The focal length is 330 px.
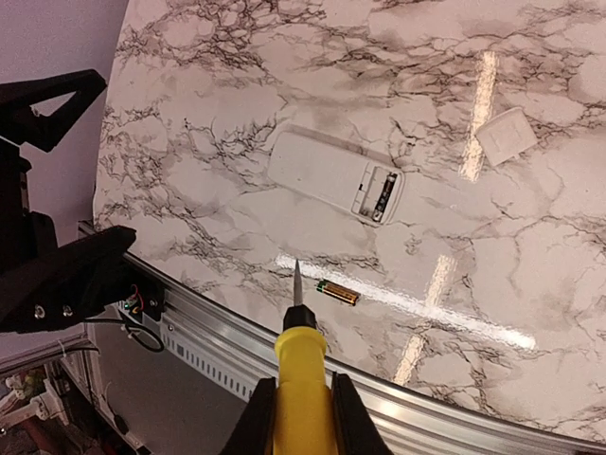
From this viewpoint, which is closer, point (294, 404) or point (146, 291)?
point (294, 404)

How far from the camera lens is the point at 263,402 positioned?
7.6 centimetres

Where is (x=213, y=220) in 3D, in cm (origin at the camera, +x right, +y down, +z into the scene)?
(-10.1, -0.6, 39.5)

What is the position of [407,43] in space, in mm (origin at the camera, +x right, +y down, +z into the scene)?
(104, -169, 260)

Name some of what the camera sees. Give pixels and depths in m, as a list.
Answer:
- yellow-handled screwdriver (302, 365): 0.095 m
- white remote control (327, 171): 0.295 m
- coppery-gold battery (338, 293): 0.316 m
- dark battery (383, 196): 0.279 m

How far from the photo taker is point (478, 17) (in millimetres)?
223

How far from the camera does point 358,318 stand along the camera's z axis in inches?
12.42

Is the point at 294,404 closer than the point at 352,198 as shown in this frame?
Yes

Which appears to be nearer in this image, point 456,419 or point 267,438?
point 267,438

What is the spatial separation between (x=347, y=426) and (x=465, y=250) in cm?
23.8

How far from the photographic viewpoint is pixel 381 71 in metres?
0.28

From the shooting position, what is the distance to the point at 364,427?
6.4cm

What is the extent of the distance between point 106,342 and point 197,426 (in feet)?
0.94

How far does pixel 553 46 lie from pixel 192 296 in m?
0.51

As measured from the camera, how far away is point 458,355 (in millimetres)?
268

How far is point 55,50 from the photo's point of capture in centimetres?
43.5

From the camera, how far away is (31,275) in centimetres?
10.3

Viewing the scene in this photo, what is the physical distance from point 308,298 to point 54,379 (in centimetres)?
116.0
